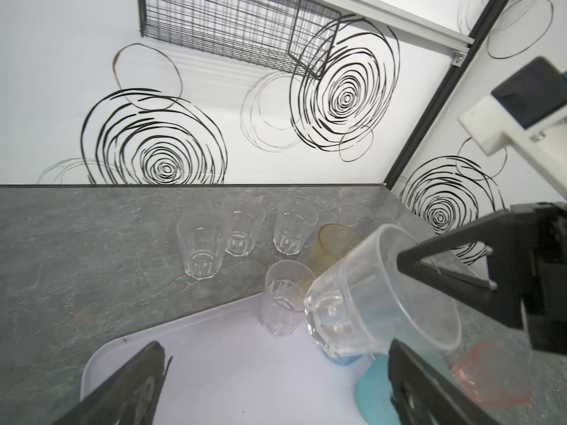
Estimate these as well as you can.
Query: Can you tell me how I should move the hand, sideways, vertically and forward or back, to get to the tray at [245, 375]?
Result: 4.2cm left, 24.5cm down and 14.2cm forward
